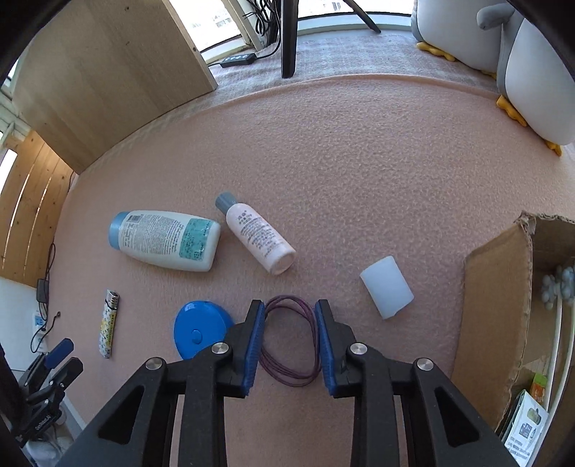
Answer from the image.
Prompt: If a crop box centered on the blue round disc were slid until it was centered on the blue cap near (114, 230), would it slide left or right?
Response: left

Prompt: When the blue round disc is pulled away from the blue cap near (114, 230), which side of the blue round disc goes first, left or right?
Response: right

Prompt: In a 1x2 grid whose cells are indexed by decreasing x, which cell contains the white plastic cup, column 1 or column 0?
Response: column 0

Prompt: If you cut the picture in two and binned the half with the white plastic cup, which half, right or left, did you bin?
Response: right

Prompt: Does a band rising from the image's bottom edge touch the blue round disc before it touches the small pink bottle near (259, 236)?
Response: yes

